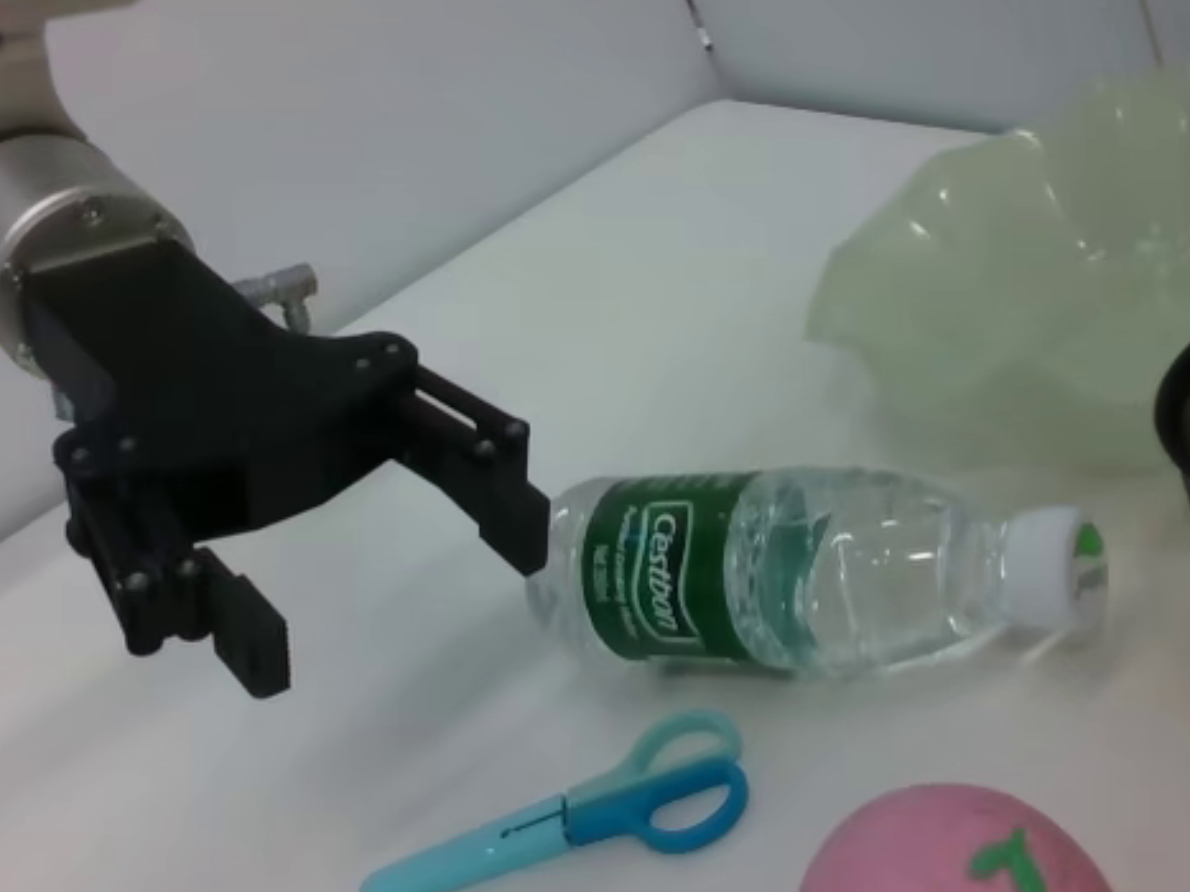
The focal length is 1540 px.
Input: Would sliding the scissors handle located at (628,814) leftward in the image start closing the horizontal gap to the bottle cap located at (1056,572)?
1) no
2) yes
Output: 1)
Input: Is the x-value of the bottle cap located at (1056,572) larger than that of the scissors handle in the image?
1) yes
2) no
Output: 1)
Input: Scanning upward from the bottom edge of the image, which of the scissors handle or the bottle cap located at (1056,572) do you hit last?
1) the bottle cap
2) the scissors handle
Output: 1)
